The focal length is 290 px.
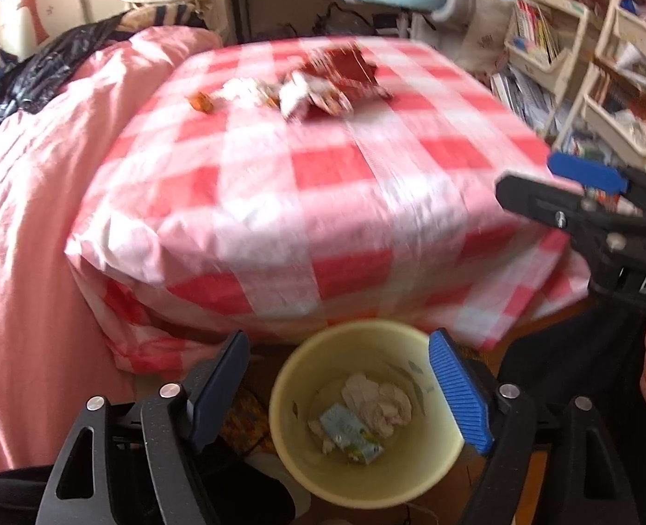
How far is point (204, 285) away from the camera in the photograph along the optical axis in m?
0.199

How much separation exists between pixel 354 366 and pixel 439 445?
20.2cm

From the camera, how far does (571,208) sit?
0.077 metres

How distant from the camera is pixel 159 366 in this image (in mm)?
228

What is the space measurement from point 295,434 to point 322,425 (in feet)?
0.387

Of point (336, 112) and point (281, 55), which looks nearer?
point (336, 112)

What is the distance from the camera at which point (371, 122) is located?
0.796 feet

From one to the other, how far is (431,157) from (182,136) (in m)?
0.235

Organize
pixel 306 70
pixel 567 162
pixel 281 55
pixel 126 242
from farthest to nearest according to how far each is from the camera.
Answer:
pixel 281 55, pixel 306 70, pixel 126 242, pixel 567 162

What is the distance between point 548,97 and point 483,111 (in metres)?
0.829

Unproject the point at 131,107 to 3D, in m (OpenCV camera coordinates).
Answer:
(-0.272, -0.214, 0.289)

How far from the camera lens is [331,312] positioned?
0.267m

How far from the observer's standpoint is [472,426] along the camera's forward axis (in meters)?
0.066

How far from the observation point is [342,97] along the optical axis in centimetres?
22.7

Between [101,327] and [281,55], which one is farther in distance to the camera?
[281,55]

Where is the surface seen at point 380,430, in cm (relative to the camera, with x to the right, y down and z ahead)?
(9.4, 28.5, 41.6)

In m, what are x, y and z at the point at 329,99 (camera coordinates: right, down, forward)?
(0.004, -0.144, 0.223)

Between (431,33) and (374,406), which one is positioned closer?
(374,406)

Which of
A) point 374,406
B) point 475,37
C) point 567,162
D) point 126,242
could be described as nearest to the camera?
point 567,162

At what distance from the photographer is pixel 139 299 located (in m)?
0.216

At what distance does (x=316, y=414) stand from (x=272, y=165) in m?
0.413

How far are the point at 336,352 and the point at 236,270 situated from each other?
21.1 centimetres

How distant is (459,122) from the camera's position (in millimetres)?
247
